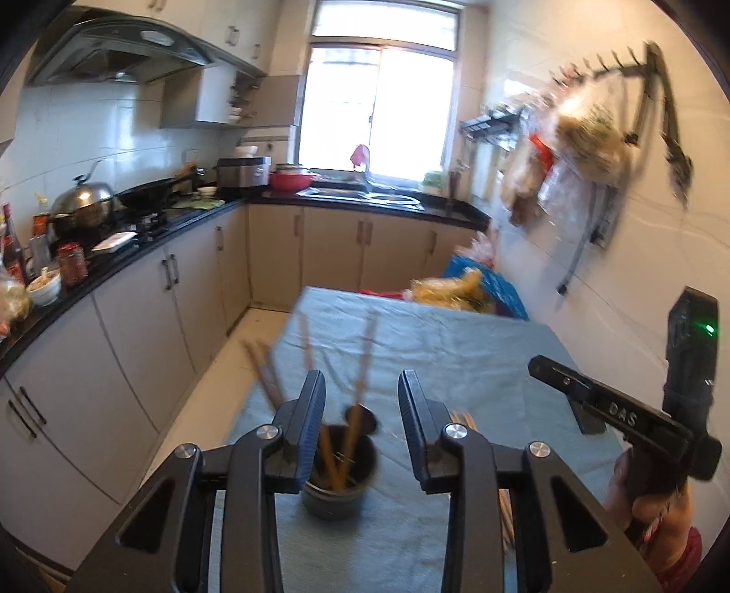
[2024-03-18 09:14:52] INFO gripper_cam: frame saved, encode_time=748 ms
Q1. Looking at this photo, what's the depth of the dark cup seen at column 340, row 484? Answer in metres. Number only.
A1. 0.247

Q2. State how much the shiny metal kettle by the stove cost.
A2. I can't tell the kettle's price from a photo.

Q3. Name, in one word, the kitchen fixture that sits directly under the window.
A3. Sink

Q4. How far apart, point to point, are the blue tablecloth seen at column 456, row 365 and the spot at pixel column 494, row 200? Answer in metres. Number only.
A4. 1.263

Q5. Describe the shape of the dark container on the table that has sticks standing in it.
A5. It is roughly cylindrical with a round, open top.

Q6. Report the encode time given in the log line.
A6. 748 ms

Q7. The spot at pixel column 237, row 501 or the chopsticks seen at column 347, row 438: which one is nearer the camera?
A7. spot at pixel column 237, row 501

Q8. Guess how far the blue tablecloth seen at column 456, row 365 is from the lens. Answer in metres. Number only.
A8. 0.521

